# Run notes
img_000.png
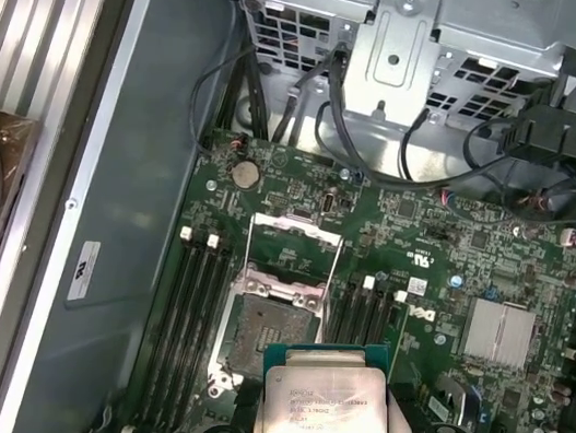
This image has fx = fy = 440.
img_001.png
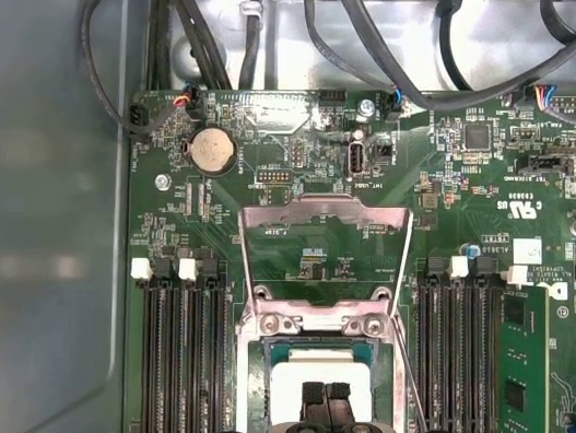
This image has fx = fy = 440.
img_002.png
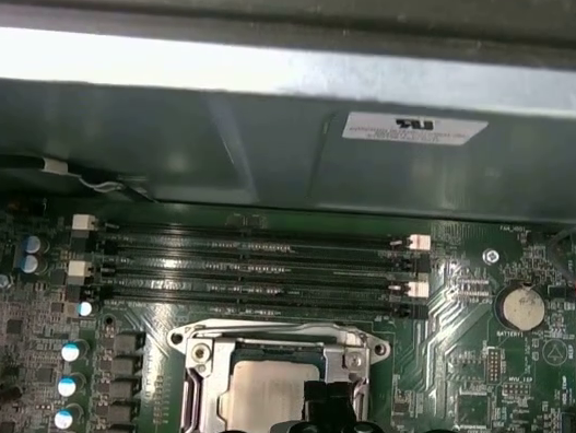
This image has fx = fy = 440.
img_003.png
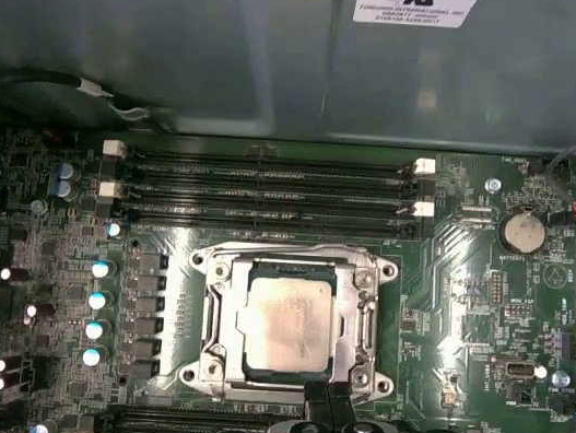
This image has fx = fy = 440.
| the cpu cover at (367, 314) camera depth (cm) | 20.3 |
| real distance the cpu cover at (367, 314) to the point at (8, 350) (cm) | 17.4 |
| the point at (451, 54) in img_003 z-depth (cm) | 13.5 |
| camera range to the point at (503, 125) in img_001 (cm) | 20.0 |
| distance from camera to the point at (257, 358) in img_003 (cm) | 20.0 |
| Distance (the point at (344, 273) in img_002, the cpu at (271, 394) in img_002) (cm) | 6.3 |
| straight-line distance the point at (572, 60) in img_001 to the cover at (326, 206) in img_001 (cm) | 14.3 |
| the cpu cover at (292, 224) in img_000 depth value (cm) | 32.5 |
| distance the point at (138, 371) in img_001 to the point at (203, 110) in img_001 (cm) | 12.4 |
